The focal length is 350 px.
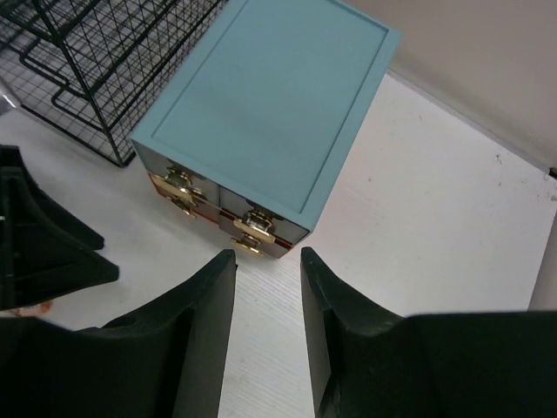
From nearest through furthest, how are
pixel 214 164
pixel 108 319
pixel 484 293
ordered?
pixel 214 164 < pixel 108 319 < pixel 484 293

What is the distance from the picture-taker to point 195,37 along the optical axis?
0.469m

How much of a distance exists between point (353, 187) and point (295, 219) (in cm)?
20.4

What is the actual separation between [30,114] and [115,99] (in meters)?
0.097

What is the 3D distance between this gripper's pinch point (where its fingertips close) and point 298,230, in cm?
13.4

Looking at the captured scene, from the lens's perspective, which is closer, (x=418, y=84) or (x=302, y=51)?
(x=302, y=51)

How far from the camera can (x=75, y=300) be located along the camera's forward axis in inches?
14.18

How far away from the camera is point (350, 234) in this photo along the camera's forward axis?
43.3cm

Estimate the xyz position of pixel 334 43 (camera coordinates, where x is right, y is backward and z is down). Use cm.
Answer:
(5.2, -32.6, -16.1)

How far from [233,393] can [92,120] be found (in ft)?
1.168

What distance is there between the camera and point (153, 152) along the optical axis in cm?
27.2

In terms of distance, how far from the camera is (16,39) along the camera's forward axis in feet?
1.394

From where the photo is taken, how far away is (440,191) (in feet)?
1.553

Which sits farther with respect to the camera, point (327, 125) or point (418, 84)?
point (418, 84)

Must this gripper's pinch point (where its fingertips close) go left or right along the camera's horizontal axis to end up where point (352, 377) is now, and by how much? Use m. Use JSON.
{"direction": "right", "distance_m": 0.017}

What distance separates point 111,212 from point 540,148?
603 mm

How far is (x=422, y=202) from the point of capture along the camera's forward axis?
46.3cm

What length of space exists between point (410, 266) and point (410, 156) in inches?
6.12

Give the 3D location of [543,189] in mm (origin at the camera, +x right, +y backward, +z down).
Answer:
(390, -504, -33)

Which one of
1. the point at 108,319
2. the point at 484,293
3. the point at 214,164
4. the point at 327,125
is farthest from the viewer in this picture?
the point at 484,293

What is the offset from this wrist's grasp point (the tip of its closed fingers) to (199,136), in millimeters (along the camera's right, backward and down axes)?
(-60, -129, -80)

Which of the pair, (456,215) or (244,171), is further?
(456,215)

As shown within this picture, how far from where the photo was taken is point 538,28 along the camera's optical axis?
1.258 feet

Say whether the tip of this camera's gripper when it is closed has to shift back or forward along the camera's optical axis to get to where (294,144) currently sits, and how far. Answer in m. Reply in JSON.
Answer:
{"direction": "forward", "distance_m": 0.142}

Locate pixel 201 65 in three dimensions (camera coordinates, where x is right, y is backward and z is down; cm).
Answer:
(-6.8, -29.6, -12.6)

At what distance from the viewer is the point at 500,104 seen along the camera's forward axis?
48.7 cm

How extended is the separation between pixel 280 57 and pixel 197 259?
23.1cm
